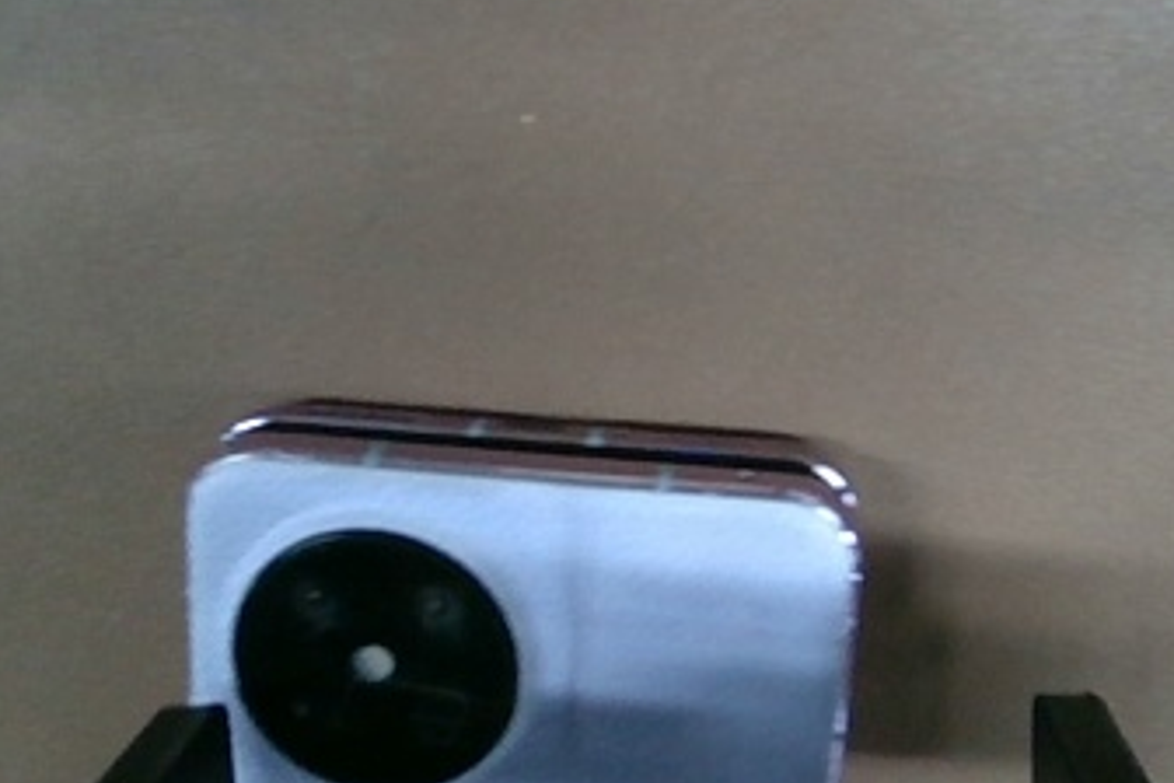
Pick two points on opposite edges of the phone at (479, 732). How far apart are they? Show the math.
Actual size ~ 6.7 cm
Edge pixels: (235, 732), (843, 732)
Size in the image = 843 - 235 = 608 px
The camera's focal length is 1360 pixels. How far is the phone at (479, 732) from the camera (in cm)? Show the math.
Depth = focal length * actual size / size in the image = 1360 * 6.7 / 608 = 15.0 cm
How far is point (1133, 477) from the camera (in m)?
0.16
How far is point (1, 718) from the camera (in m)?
0.17
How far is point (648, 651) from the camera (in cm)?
14.6
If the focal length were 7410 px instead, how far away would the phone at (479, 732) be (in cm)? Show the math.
Depth = focal length * actual size / size in the image = 7410 * 6.7 / 608 = 81.7 cm
